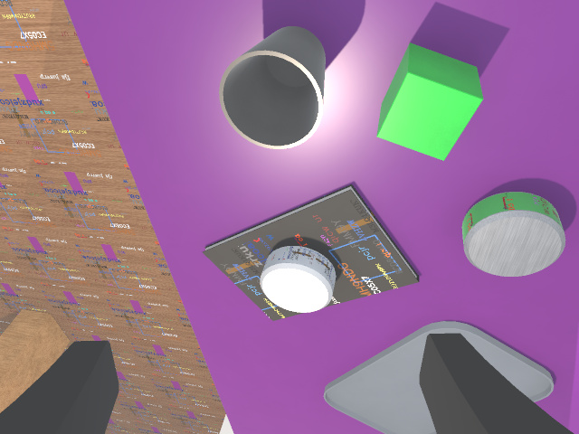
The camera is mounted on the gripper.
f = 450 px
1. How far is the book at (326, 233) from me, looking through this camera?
48.6 centimetres
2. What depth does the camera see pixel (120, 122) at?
46.0 centimetres
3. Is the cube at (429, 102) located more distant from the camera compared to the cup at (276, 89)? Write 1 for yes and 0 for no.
0
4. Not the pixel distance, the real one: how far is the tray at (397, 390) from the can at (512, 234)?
37.3 centimetres
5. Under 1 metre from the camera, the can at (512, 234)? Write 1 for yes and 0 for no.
1
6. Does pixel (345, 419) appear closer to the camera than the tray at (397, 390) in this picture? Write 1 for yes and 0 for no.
0
